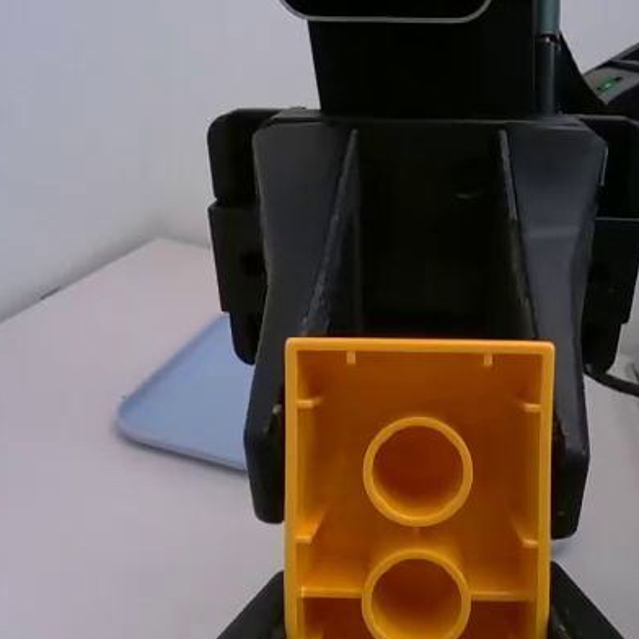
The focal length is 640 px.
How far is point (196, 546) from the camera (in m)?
0.42
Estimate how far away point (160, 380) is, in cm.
57.8
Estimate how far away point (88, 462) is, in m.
0.47
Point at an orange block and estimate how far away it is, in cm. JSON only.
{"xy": [419, 437], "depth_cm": 8.6}
